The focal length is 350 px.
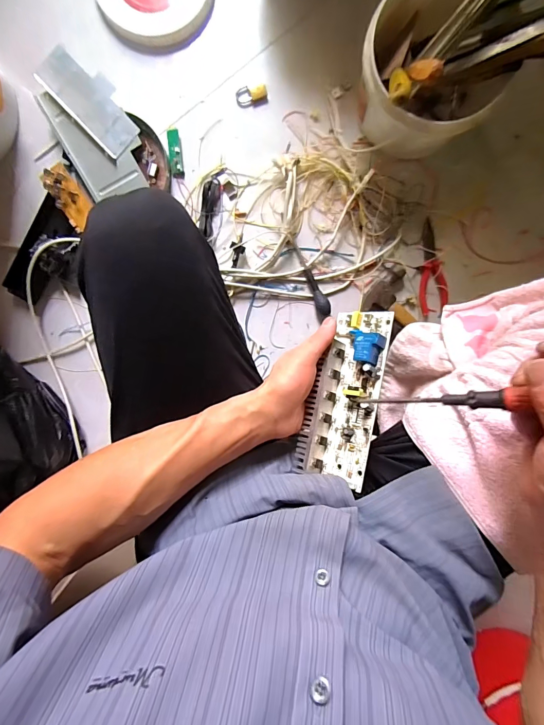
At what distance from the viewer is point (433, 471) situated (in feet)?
1.170

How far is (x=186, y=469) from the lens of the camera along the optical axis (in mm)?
333

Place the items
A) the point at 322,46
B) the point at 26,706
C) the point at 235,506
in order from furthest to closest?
the point at 322,46, the point at 235,506, the point at 26,706

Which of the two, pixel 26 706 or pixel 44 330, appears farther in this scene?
pixel 44 330

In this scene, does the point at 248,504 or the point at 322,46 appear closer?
the point at 248,504

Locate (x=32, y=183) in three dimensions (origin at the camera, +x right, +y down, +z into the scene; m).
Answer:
(-0.482, -0.360, 0.709)

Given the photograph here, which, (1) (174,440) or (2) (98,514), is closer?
(2) (98,514)

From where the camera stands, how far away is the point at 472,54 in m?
0.527

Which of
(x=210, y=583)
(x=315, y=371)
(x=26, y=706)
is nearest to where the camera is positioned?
(x=26, y=706)

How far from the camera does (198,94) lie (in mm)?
686

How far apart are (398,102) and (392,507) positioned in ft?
1.807

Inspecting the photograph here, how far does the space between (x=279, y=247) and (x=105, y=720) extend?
2.184 feet

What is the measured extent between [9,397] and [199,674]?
2.184ft

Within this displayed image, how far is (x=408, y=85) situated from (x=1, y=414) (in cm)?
85.0

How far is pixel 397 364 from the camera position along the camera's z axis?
1.699 ft

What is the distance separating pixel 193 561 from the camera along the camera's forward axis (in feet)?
0.821

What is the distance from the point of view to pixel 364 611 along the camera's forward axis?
247mm

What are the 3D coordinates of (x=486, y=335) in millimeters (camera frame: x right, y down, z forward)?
(254, -32, 418)

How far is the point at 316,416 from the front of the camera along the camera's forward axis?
38.3 centimetres

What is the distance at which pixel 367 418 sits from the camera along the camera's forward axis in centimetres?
37.0

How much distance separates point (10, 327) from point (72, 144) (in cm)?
41.3

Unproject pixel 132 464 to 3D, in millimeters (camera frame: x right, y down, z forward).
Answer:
(-126, 92, 318)

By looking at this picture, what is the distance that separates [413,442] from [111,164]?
0.723m
